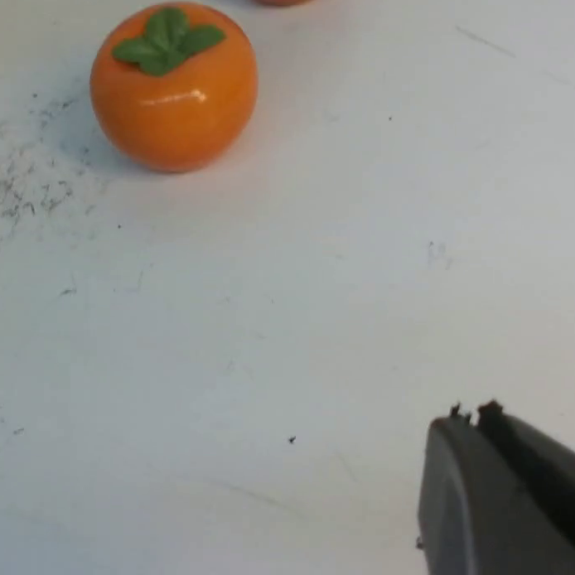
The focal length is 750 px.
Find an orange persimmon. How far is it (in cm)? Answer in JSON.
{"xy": [176, 74], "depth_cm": 33.6}
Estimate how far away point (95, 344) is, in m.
0.322
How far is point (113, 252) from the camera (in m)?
0.355
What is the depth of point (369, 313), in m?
0.307
